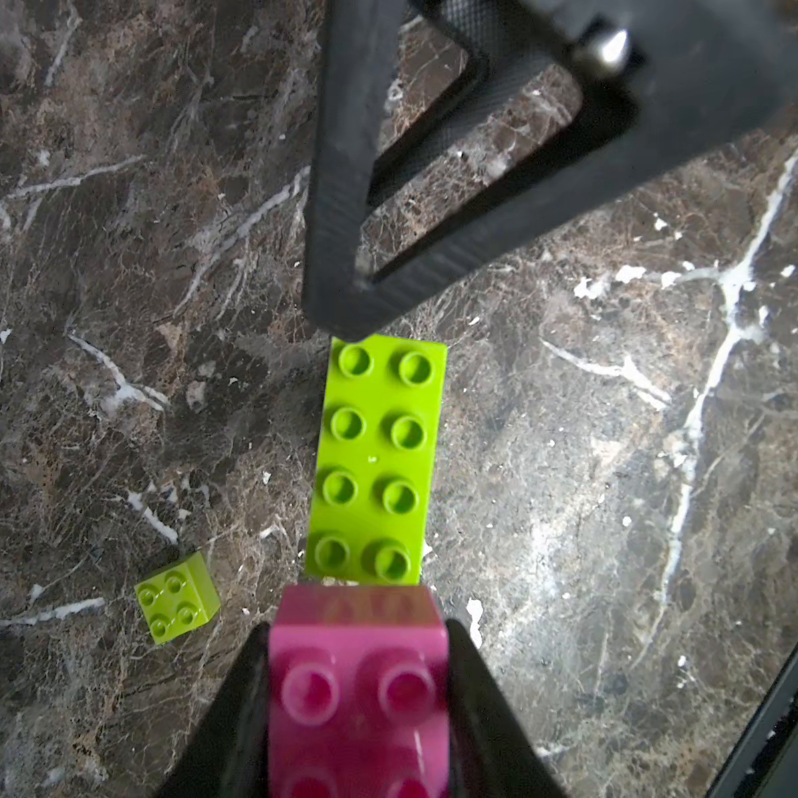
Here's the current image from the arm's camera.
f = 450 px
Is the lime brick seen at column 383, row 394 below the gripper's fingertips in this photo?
no
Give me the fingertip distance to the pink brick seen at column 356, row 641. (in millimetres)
26mm
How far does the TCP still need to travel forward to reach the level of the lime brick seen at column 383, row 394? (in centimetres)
4.3cm
